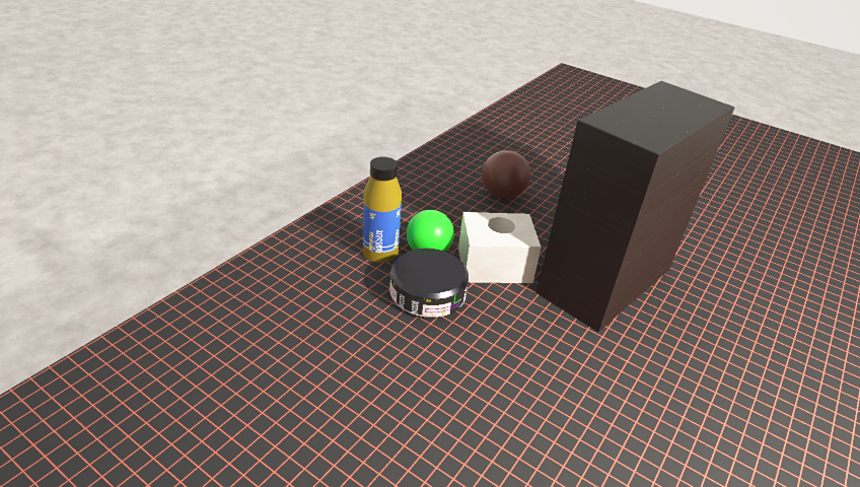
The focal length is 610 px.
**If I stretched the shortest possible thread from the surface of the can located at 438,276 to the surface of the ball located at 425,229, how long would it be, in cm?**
0.5 centimetres

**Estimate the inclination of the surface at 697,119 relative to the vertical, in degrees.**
90°

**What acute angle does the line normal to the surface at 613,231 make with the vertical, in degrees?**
90°

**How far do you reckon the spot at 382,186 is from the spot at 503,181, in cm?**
21.1 centimetres

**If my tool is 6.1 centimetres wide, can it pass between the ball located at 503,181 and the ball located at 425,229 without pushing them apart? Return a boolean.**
true

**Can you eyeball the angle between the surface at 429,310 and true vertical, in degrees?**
0°

